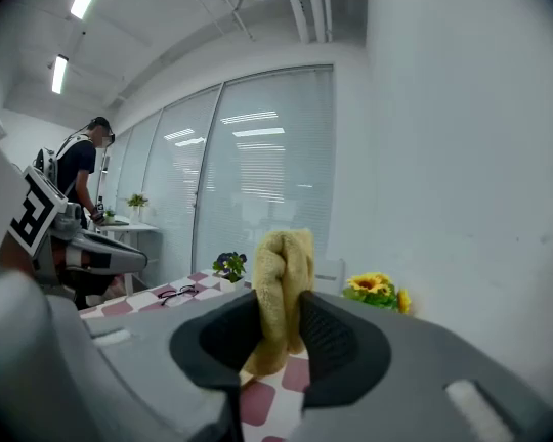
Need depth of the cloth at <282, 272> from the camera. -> 0.101 m.
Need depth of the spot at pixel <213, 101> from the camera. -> 1.262 m.
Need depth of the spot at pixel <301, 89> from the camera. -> 0.988 m.
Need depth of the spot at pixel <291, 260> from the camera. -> 0.101 m.
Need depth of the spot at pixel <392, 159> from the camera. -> 0.564 m.
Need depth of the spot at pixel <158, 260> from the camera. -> 1.447 m.
